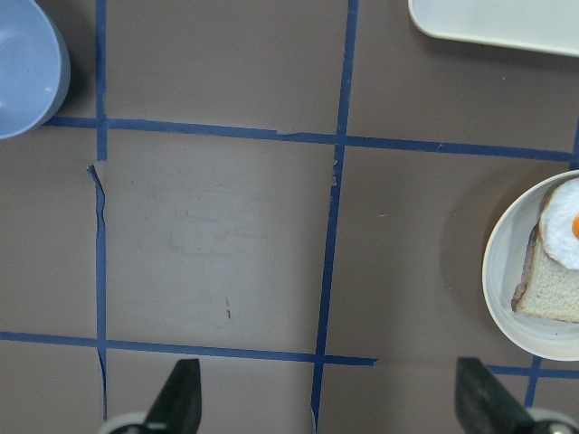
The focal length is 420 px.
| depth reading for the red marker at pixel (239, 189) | not found |
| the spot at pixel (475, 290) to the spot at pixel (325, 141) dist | 23 centimetres |
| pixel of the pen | no pen in view |
